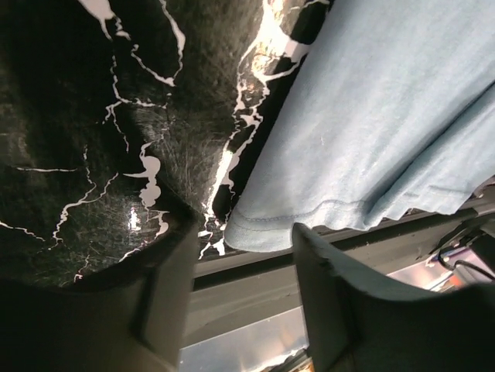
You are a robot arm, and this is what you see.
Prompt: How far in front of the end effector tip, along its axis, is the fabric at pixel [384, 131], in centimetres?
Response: About 3.7 centimetres.

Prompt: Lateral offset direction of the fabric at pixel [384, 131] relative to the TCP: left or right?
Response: Right.

